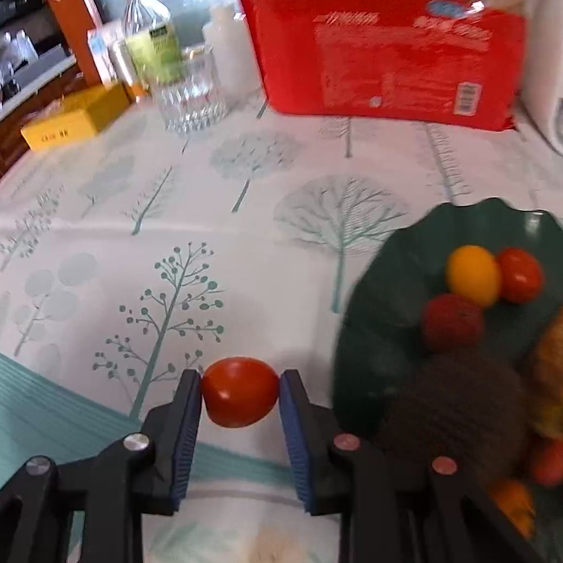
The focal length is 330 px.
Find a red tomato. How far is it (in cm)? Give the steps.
Pixel: (239, 388)
Edges: (239, 356), (239, 427)
Apparent size = 427 − 356 = 71 px
True size ≈ 2.7 cm
Distance from the camera = focal length × true size ÷ apparent size = 330 × 2.7 ÷ 71 = 12.5 cm
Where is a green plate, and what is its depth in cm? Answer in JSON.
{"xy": [378, 354], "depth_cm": 14.5}
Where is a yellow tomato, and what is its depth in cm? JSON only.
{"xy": [471, 268], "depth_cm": 14.4}
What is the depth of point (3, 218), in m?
0.350
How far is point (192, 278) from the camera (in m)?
0.218
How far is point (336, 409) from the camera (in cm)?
12.9
